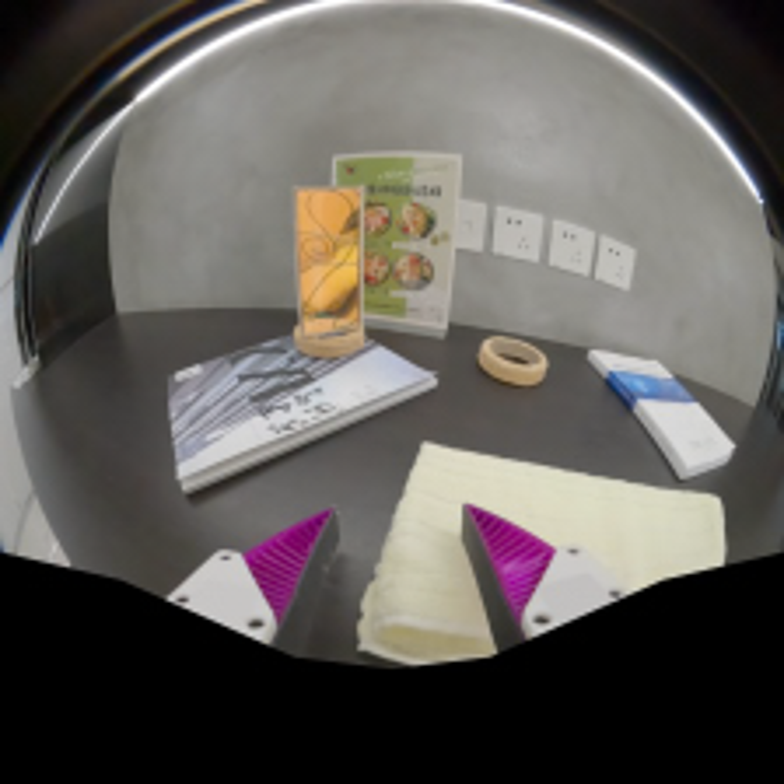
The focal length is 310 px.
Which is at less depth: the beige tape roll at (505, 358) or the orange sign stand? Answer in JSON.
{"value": "orange sign stand"}

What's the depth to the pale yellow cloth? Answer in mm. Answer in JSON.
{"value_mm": 134}

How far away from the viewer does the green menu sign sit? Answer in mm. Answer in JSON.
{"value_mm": 409}

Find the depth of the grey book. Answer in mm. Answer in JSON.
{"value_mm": 293}

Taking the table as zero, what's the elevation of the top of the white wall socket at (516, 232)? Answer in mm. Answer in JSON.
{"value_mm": 226}

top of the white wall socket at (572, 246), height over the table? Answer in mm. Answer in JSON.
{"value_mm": 228}

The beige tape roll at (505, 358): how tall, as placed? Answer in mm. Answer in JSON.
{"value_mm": 29}

